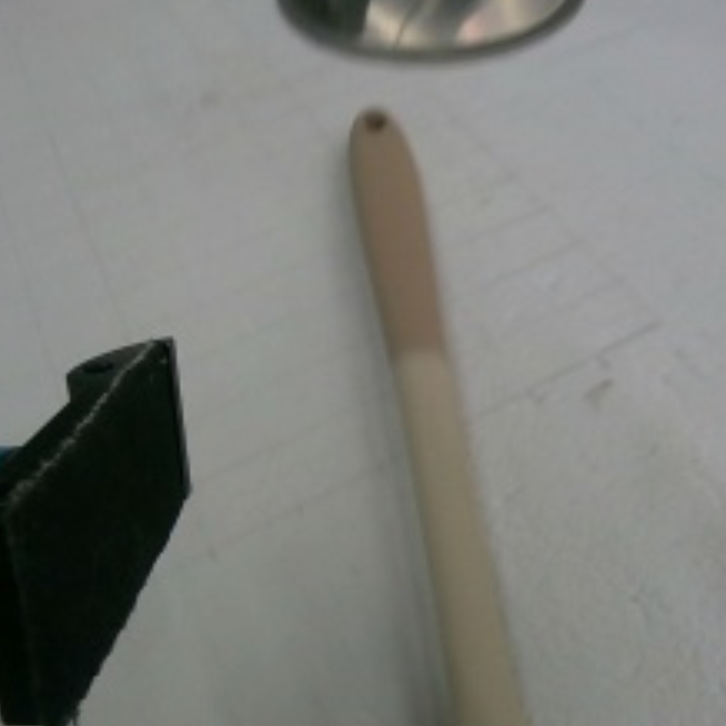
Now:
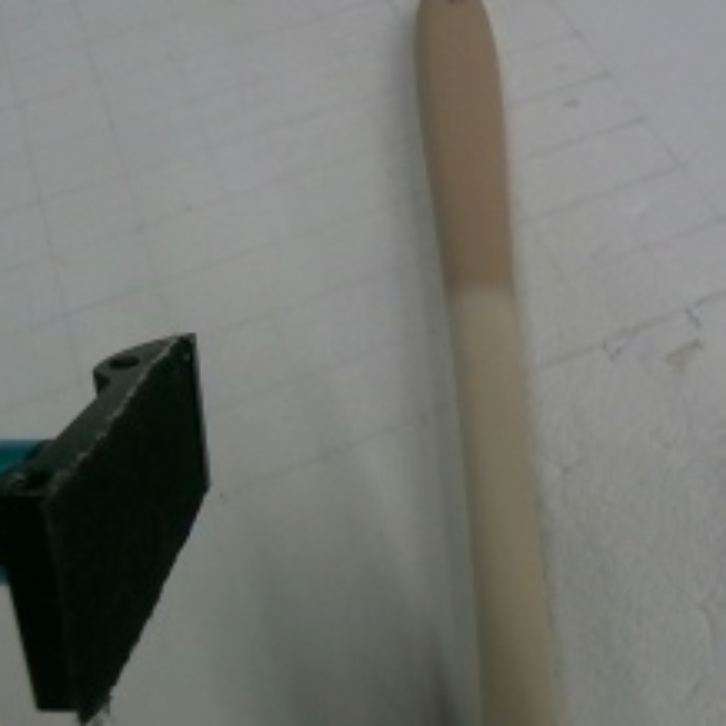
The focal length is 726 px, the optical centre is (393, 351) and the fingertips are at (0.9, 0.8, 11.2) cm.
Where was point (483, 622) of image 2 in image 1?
[444, 627]
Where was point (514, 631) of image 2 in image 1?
[471, 634]
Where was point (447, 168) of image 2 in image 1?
[383, 262]
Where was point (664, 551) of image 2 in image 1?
[598, 556]
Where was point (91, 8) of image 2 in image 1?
[74, 164]
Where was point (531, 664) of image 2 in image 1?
[488, 660]
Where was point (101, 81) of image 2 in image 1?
[86, 222]
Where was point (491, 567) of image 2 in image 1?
[447, 583]
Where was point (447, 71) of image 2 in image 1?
[377, 186]
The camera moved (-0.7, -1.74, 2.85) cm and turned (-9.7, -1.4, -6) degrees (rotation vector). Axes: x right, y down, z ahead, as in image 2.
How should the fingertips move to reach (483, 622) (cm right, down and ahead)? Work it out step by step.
Same point in image 1: (444, 627)
Lens distortion: small
Corrected for the turn = (444, 627) rotated by (9.7, 1.4, 6) degrees = (437, 499)
Shift in y = 499 - 622 = -123 px
Pixels from centre = 499 - 351 = 148 px
Depth = (focal length * move down - pixels from centre * move ahead) / shift = (726 * (-1.74) - 148 * 2.85) / (-123) = (-1263.24 - 421.8) / (-123) = -1685.04 / (-123) = 13.7 cm
Right of the camera = (x - centre x) * depth / focal length = (483 - 393) * 13.7 / 726 = 1.7 cm
Down from the camera = (y - centre y) * depth / focal length = (622 - 351) * 13.7 / 726 = 5.1 cm
From the fingertips = (right, down, depth) - fingertips = (1.7, 5.1, 13.7) - (0.9, 0.8, 11.2) = (0.8, 4.3, 2.5) cm
Between the fingers? no
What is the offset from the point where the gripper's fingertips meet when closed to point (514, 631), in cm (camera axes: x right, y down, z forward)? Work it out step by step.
Same point in image 1: (471, 634)
Lens distortion: small
Corrected for the turn = (471, 634) rotated by (9.7, 1.4, 6) degrees = (462, 508)
Shift in y = 508 - 631 = -123 px
Pixels from centre = 508 - 351 = 157 px
Depth = (focal length * move down - pixels from centre * move ahead) / shift = (726 * (-1.74) - 157 * 2.85) / (-123) = (-1263.24 - 447.45) / (-123) = -1710.69 / (-123) = 13.9 cm
Right of the camera = (x - centre x) * depth / focal length = (514 - 393) * 13.9 / 726 = 2.3 cm
Down from the camera = (y - centre y) * depth / focal length = (631 - 351) * 13.9 / 726 = 5.4 cm
From the fingertips = (right, down, depth) - fingertips = (2.3, 5.4, 13.9) - (0.9, 0.8, 11.2) = (1.4, 4.6, 2.7) cm
Between the fingers? no
